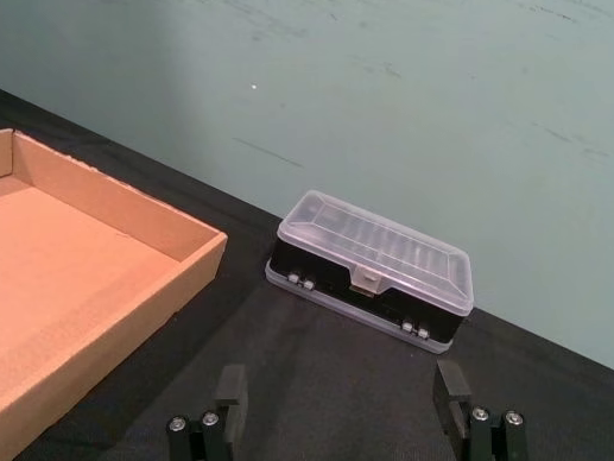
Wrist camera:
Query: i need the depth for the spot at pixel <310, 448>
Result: ~25.8 cm
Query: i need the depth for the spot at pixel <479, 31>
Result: ~57.0 cm
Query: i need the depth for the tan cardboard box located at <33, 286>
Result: ~28.6 cm
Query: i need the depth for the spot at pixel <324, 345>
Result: ~33.1 cm
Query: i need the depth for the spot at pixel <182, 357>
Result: ~28.1 cm
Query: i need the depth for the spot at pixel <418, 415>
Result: ~30.4 cm
